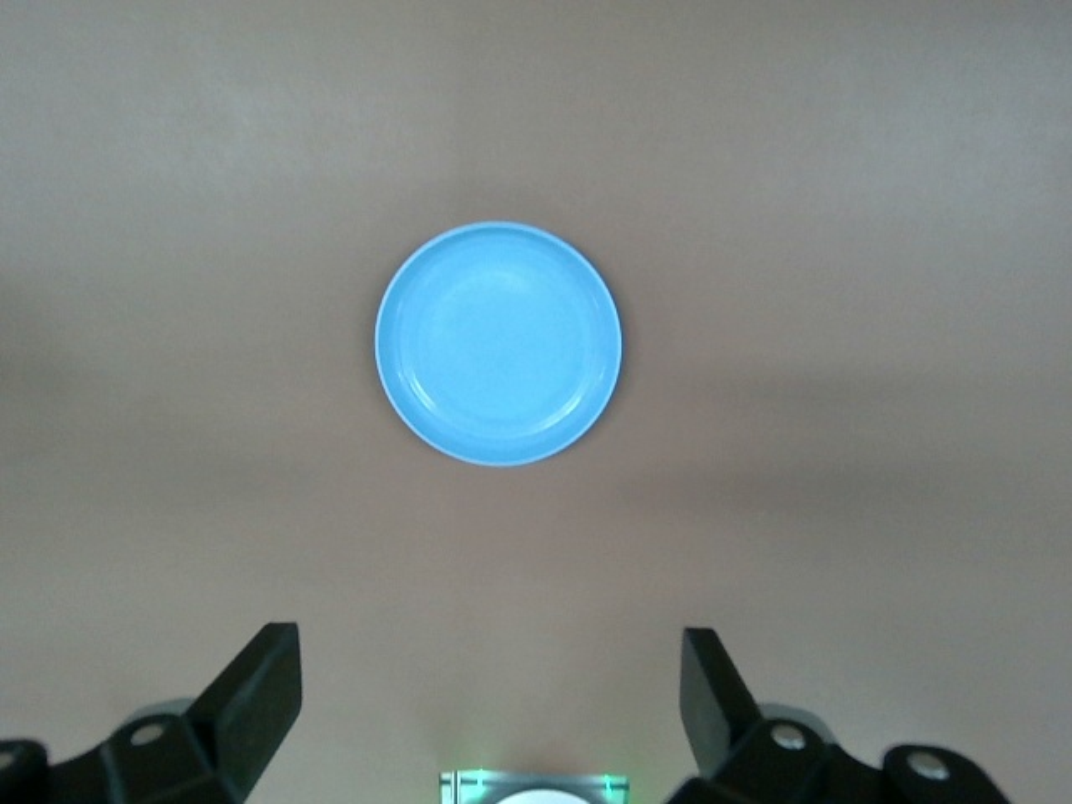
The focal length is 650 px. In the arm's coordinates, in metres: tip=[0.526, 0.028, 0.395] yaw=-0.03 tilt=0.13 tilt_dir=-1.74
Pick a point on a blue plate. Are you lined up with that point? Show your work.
Blue plate: pixel (496, 325)
Where the gripper would land: (530, 361)
Gap right in the image ~ -0.028 m
Gap up in the image ~ 0.029 m
Image right, in the arm's axes = (cos(yaw), sin(yaw)) = (cos(-0.03), sin(-0.03)) = (1.000, -0.030)
Image up, in the arm's axes = (-sin(yaw), cos(yaw)) = (0.030, 1.000)
Move = gap right * image right + gap up * image up = -0.028 * (1.000, -0.030) + 0.029 * (0.030, 1.000) = (-0.027, 0.030) m
Target = tip + move = (0.526, 0.028) + (-0.027, 0.030) = (0.499, 0.058) m
Length of the move = sqrt((-0.027)**2 + 0.030**2) = 0.040 m
Lined up (within 0.02 m)? 0.040 >= 0.02, so no
